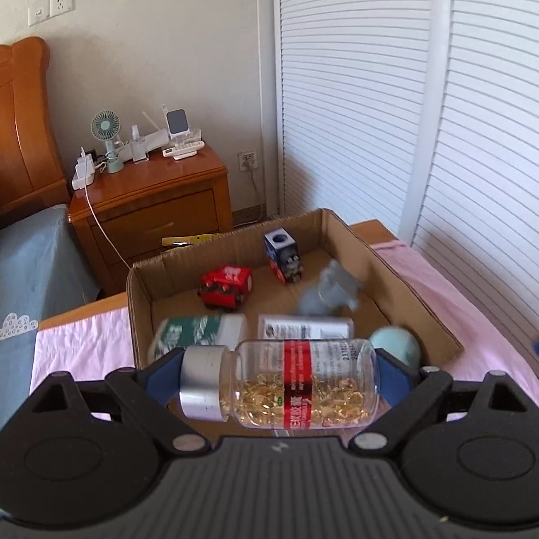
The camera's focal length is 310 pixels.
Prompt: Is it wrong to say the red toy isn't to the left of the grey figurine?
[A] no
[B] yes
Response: B

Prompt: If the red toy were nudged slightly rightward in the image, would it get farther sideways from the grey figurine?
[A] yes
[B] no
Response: B

